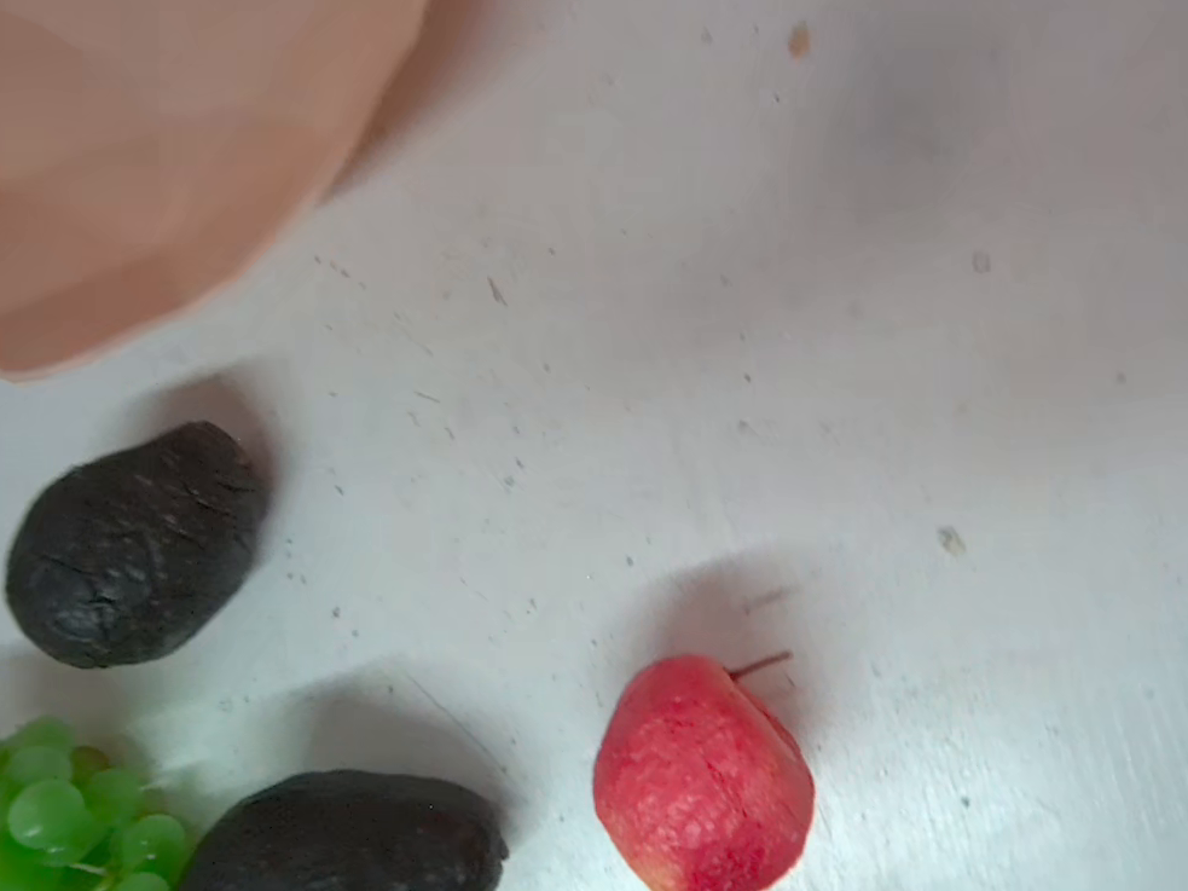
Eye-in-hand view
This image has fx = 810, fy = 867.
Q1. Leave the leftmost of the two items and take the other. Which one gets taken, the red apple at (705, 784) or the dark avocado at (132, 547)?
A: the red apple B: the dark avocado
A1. A

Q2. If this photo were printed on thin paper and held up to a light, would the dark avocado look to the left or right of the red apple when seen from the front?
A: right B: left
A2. B

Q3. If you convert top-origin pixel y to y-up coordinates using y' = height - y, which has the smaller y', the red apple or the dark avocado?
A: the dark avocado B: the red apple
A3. B

